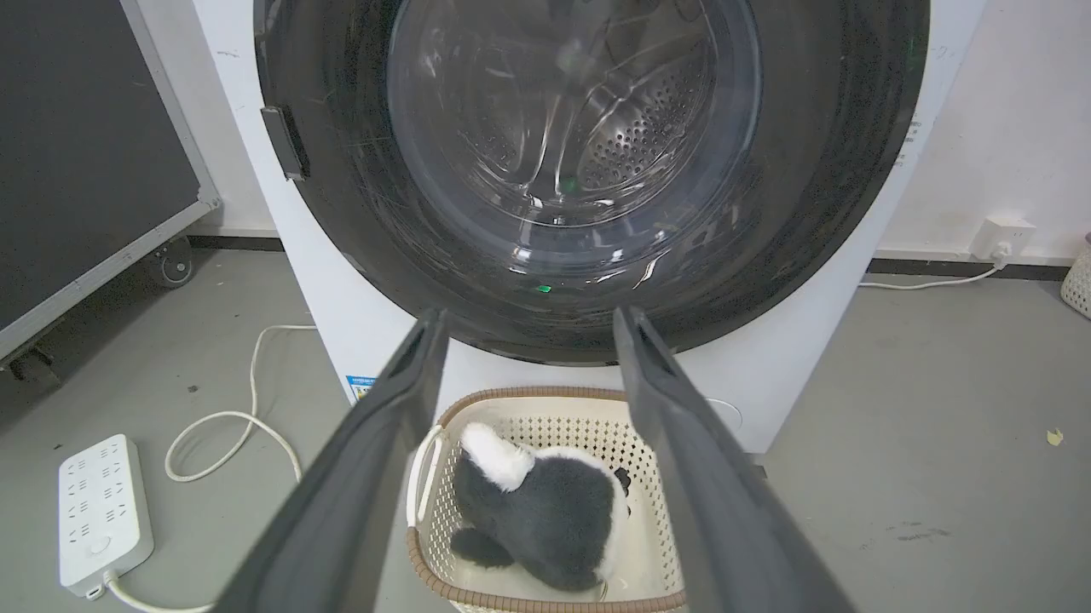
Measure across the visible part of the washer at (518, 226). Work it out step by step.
Physical span ≈ 59.7 cm
Edges: (277, 226), (884, 226)
Apparent span = 884 − 277 = 607 px
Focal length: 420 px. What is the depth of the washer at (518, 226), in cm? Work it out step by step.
Depth = focal length × physical span / apparent span = 420 × 59.7 / 607 = 41.3 cm
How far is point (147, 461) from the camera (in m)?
0.639
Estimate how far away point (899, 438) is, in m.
0.631
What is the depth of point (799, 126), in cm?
30.4
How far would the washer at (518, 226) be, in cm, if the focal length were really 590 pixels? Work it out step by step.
Depth = focal length × physical span / apparent span = 590 × 59.7 / 607 = 58.0 cm
